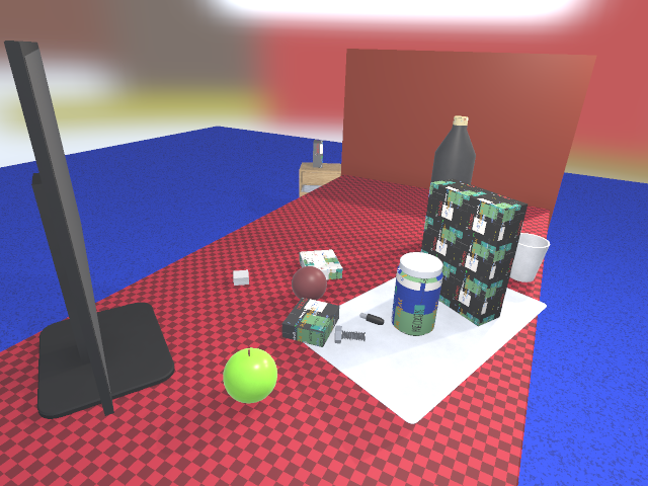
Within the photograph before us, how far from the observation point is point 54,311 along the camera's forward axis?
1894 millimetres

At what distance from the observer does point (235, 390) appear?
522mm

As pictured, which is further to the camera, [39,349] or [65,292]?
[39,349]

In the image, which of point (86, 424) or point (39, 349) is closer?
point (86, 424)

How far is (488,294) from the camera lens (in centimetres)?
69.8

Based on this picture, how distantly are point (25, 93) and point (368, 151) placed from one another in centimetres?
131.8

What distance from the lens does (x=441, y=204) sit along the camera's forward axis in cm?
73.8

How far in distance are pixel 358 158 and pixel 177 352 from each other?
108.6cm

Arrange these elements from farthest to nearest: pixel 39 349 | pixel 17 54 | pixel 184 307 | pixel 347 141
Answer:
pixel 347 141, pixel 184 307, pixel 39 349, pixel 17 54

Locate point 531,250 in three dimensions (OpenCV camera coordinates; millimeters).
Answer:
(418, 15, 830)

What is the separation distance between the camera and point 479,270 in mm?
695

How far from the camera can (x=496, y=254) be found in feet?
2.181

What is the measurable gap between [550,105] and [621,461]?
3.624 feet

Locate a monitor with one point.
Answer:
(119, 326)

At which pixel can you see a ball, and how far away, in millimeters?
[309, 282], 741 millimeters

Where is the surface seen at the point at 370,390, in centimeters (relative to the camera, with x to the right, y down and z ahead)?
(6.5, 20.7, 57.9)

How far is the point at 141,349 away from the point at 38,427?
155 mm

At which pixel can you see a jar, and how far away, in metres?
[416,294], 0.653 metres

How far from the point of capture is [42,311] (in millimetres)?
1891

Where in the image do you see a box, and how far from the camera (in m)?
[322,262], 0.870 m

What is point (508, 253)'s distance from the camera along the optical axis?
0.683 meters
